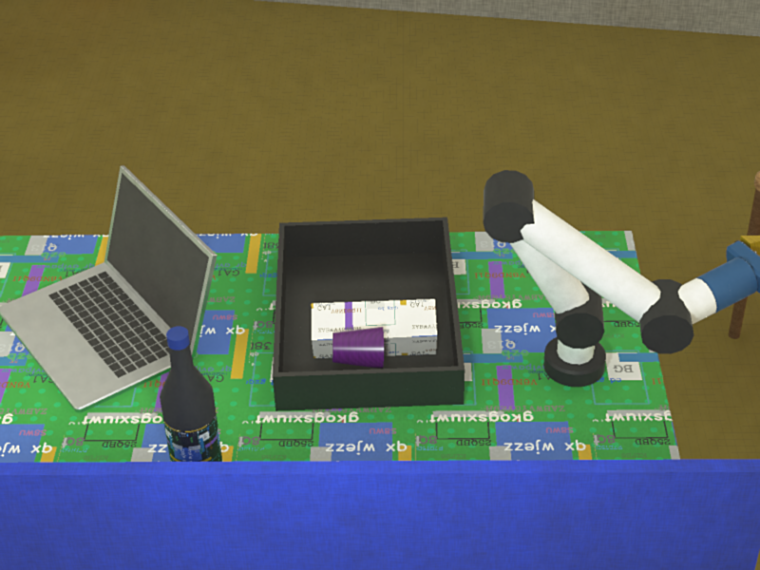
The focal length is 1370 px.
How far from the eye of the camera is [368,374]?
2.132 meters

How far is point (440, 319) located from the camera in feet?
7.661

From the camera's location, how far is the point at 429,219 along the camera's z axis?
2.435 m

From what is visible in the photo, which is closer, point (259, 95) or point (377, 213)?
point (377, 213)

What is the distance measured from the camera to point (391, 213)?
369.2 cm

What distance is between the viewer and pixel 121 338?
229.9 centimetres

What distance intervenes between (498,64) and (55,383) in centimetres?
241.0

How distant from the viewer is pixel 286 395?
2155 mm

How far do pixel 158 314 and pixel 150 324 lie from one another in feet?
0.069

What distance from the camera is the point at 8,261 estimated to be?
8.164 ft

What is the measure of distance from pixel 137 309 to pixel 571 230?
2.589 feet

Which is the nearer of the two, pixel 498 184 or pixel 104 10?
pixel 498 184

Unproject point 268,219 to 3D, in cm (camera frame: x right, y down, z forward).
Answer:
(-30.0, -17.5, 368.0)

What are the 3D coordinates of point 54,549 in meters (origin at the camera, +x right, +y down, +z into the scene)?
(-0.396, 0.322, 1.665)

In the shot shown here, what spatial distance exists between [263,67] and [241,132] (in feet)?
1.218

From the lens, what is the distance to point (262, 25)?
4514 millimetres

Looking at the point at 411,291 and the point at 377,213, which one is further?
the point at 377,213
